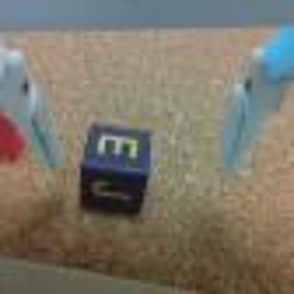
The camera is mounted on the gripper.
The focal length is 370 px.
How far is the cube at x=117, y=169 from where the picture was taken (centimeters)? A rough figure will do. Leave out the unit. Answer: 19
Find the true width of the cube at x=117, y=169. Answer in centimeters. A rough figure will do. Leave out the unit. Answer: 3
